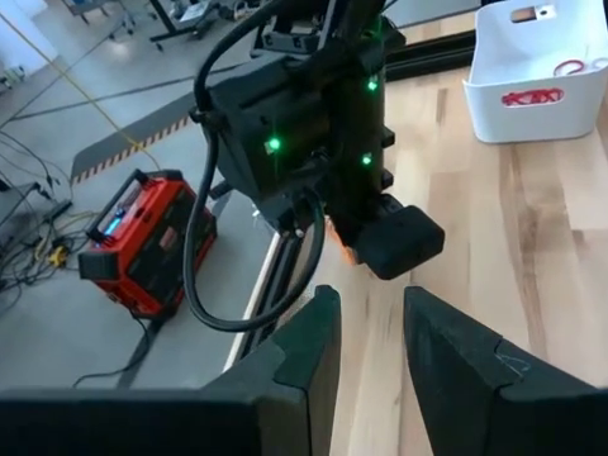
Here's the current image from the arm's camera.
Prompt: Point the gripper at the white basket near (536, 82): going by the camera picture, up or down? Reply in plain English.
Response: Needs to go up.

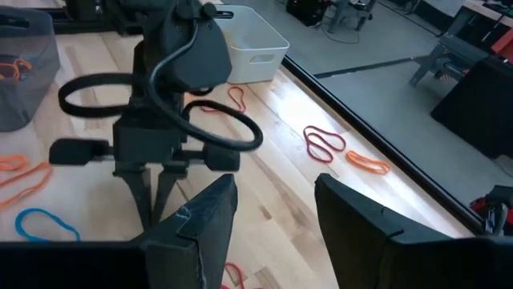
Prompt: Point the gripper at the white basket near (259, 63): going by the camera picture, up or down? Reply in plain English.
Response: Needs to go up.

